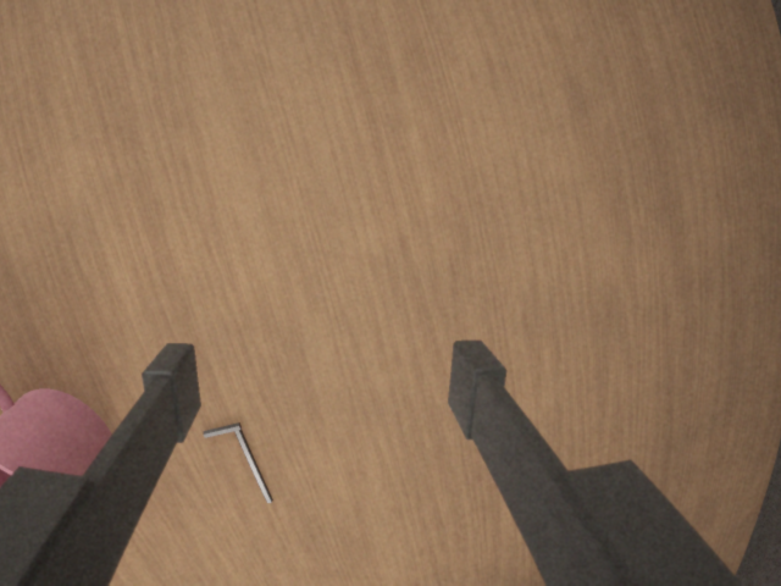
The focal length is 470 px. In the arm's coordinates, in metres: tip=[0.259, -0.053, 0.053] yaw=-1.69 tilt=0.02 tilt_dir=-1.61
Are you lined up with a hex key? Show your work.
Hex key: at (245, 452)
Where the gripper would land: (317, 268)
Gap right in the picture ~ -0.046 m
Gap up in the picture ~ -0.115 m
Picture right, in the arm's axes = (cos(yaw), sin(yaw)) = (cos(-1.69), sin(-1.69)) = (-0.119, -0.993)
Picture up, in the arm's axes = (-sin(yaw), cos(yaw)) = (0.993, -0.119)
Move = gap right * picture right + gap up * picture up = -0.046 * (-0.119, -0.993) + (-0.115) * (0.993, -0.119) = (-0.109, 0.059) m
Target = tip + move = (0.259, -0.053) + (-0.109, 0.059) = (0.150, 0.006) m
Distance to move = sqrt((-0.109)**2 + 0.059**2) = 0.124 m
Lined up (within 0.02 m)? 0.124 >= 0.02, so no
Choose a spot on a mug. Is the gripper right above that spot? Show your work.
Mug: at (15, 441)
Where the gripper would land: (317, 268)
Gap right in the picture ~ -0.168 m
Gap up in the picture ~ -0.079 m
Picture right, in the arm's axes = (cos(yaw), sin(yaw)) = (cos(-1.69), sin(-1.69)) = (-0.119, -0.993)
Picture up, in the arm's axes = (-sin(yaw), cos(yaw)) = (0.993, -0.119)
Move = gap right * picture right + gap up * picture up = -0.168 * (-0.119, -0.993) + (-0.079) * (0.993, -0.119) = (-0.058, 0.176) m
Target = tip + move = (0.259, -0.053) + (-0.058, 0.176) = (0.201, 0.123) m
Distance to move = sqrt((-0.058)**2 + 0.176**2) = 0.185 m
Lined up (within 0.02 m)? 0.185 >= 0.02, so no
